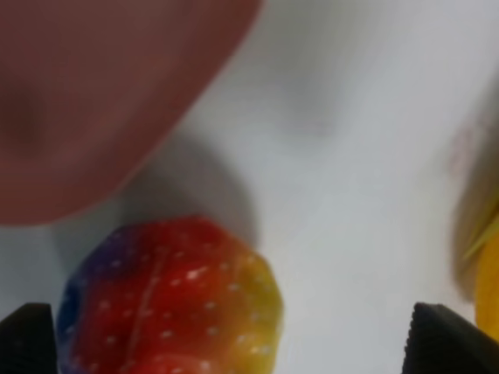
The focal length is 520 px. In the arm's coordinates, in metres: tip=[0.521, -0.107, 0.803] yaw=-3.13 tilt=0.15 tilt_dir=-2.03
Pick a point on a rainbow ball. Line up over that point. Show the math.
Rainbow ball: at (169, 319)
Going straight down, the gripper lands at: (232, 322)
Offset right in the image: about -0.016 m
Offset up in the image: about 0.003 m
Image right, in the arm's axes = (cos(yaw), sin(yaw)) = (cos(-3.13), sin(-3.13)) = (-1.000, -0.012)
Image up, in the arm's axes = (-sin(yaw), cos(yaw)) = (0.012, -1.000)
Move = offset right * image right + offset up * image up = -0.016 * (-1.000, -0.012) + 0.003 * (0.012, -1.000) = (0.016, -0.003) m
New position = tip + move = (0.521, -0.107) + (0.016, -0.003) = (0.537, -0.110) m
Length of the move = sqrt(0.016^2 + (-0.003)^2) = 0.016 m
Lined up to begin with (within 0.02 m)? 0.016 < 0.02, so yes
